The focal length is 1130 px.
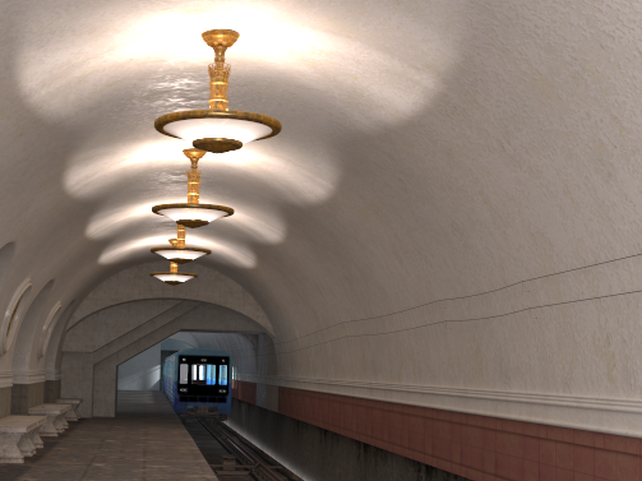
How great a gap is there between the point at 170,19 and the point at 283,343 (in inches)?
742

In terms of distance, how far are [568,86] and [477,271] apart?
12.8ft

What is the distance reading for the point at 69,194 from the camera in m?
14.0

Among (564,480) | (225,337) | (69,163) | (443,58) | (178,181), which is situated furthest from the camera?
(225,337)

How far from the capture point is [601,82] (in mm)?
6944

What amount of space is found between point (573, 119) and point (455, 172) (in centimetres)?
254

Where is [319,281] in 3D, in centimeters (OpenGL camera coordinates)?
(-3, -68, -1891)

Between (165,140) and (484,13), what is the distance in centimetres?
645

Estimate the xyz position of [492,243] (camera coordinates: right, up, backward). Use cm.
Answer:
(150, -3, -1029)

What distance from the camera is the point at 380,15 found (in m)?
8.04

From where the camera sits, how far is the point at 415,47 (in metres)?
8.33

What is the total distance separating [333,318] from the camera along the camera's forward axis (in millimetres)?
19359

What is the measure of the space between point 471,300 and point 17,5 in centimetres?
600

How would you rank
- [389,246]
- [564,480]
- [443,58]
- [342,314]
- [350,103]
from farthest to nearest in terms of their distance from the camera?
[342,314]
[389,246]
[350,103]
[564,480]
[443,58]

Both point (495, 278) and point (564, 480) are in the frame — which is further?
point (495, 278)

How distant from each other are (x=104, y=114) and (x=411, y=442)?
6.11 metres

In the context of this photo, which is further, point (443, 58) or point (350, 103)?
point (350, 103)

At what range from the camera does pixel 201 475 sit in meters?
14.2

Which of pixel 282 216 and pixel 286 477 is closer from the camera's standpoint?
pixel 282 216

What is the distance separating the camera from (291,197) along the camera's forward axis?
1530 centimetres

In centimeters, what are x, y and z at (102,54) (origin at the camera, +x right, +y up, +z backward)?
(-173, 148, -892)

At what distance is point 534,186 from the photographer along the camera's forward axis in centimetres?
879

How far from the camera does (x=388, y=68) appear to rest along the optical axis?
898 centimetres
